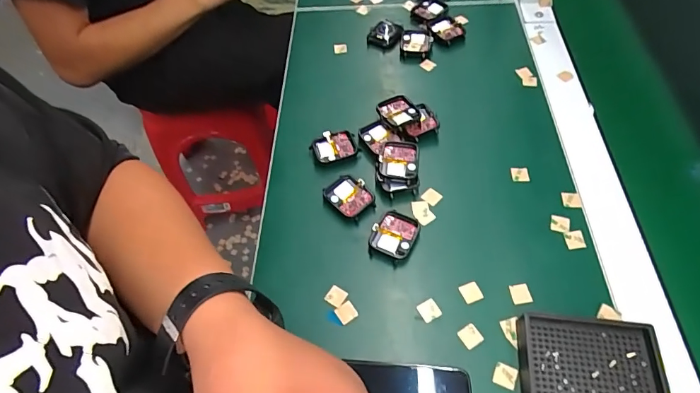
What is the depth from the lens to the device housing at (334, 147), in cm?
43.7
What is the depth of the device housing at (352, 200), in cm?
40.3
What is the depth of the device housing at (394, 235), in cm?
37.8
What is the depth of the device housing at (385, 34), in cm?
53.3
